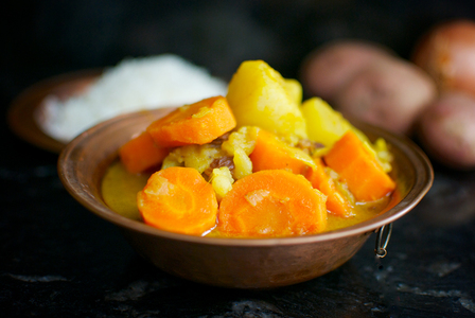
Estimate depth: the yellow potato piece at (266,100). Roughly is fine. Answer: 21 cm
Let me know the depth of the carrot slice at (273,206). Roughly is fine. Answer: 19 cm
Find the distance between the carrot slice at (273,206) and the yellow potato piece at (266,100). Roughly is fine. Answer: 4 cm
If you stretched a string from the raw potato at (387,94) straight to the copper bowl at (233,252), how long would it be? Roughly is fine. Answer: 21 cm
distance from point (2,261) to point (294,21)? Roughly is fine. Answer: 32 cm
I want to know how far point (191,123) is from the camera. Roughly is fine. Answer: 20 cm
